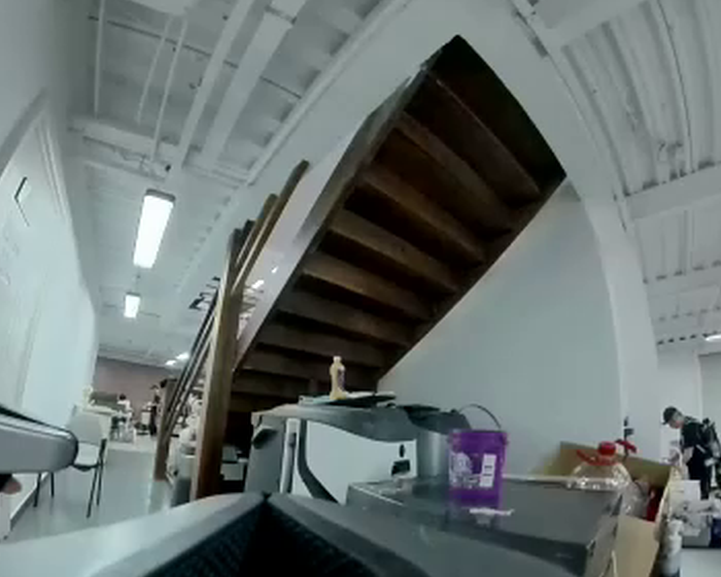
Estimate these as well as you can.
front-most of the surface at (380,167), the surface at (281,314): surface at (380,167)
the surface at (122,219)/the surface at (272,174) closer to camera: surface at (272,174)
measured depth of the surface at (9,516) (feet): 2.3
